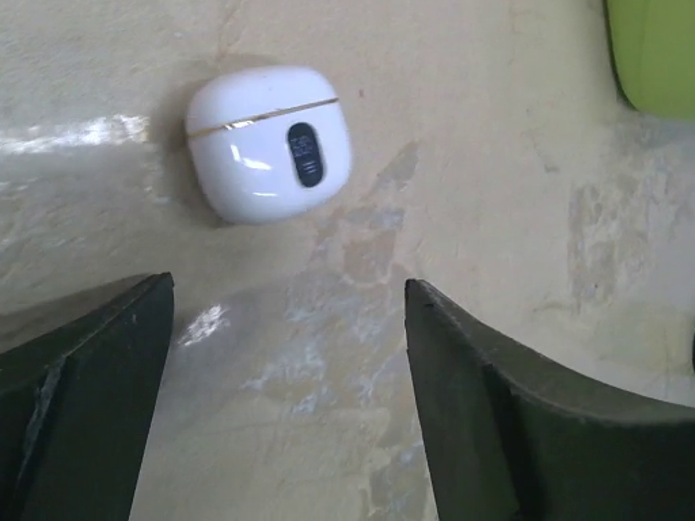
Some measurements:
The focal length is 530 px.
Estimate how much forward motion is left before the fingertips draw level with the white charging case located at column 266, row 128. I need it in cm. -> 3.1 centimeters
